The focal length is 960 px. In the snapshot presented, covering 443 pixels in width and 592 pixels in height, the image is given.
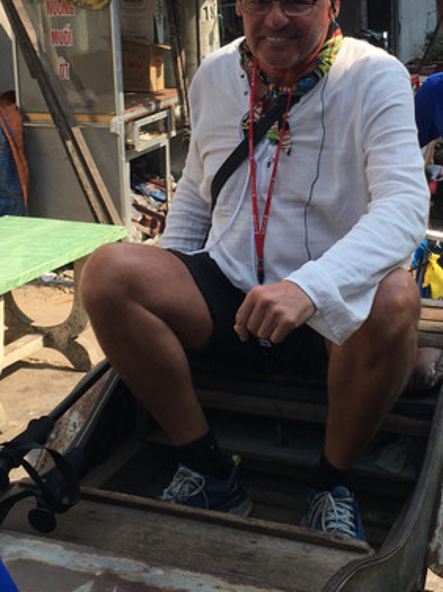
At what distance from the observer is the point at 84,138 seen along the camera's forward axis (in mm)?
7042

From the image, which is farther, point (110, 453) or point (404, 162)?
point (110, 453)

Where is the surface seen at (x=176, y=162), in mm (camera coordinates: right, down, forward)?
(-401, -1195, 8488)

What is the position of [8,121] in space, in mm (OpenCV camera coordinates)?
(-1616, -1321, 7157)

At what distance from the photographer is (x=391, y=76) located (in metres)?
2.46

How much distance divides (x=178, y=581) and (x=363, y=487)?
2.86ft

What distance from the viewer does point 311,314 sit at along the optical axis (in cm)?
203

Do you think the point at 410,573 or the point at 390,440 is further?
the point at 390,440

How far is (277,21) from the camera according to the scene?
2.39 m

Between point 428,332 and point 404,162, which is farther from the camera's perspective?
point 428,332

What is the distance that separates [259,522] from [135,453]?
0.67 meters

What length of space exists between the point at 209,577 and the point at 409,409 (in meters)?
0.82

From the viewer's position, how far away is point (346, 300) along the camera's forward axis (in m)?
2.08

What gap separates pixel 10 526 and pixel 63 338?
3096 mm

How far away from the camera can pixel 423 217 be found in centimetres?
232

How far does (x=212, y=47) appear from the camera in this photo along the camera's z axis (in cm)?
764

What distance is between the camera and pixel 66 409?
268 centimetres

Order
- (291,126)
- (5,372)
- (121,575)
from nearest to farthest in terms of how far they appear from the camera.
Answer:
1. (121,575)
2. (291,126)
3. (5,372)

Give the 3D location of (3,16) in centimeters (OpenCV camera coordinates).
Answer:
(-194, -248, 829)

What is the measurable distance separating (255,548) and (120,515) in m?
0.37

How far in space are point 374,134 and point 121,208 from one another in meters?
4.92

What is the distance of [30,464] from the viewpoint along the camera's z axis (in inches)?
93.9

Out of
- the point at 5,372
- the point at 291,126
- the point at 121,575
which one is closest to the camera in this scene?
the point at 121,575
